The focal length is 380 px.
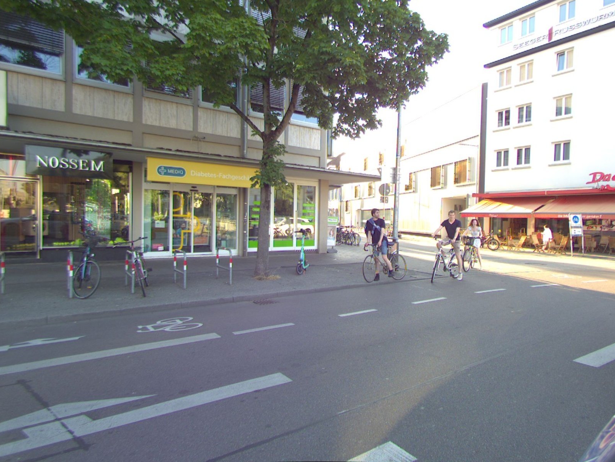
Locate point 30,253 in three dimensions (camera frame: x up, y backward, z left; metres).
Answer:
(-0.62, -11.10, 7.86)

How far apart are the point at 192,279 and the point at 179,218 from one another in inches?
279

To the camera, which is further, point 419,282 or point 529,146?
point 529,146

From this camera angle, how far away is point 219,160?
38.4ft

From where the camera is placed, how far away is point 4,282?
294 inches

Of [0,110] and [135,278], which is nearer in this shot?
[135,278]

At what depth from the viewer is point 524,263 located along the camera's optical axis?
14.0m

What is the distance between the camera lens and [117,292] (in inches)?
304

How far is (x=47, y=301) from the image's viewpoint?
6750 millimetres

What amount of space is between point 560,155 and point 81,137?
87.3 ft

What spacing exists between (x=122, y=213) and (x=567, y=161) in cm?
2535

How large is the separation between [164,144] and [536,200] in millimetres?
22388

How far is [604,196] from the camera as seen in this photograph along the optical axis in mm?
21356

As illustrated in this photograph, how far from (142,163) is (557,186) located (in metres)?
24.6

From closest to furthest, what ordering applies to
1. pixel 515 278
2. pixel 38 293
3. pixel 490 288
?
1. pixel 38 293
2. pixel 490 288
3. pixel 515 278

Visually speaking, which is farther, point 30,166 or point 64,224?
point 64,224

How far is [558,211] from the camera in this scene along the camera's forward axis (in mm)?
21027

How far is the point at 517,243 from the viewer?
25.7 meters

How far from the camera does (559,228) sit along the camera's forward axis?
2607 cm

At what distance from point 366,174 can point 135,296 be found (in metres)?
10.2

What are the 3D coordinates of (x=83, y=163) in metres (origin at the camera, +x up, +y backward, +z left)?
(1.66, -9.88, 5.70)

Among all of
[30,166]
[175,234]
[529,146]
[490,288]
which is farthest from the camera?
[529,146]

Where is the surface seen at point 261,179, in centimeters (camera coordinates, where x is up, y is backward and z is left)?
(119, -918, 111)
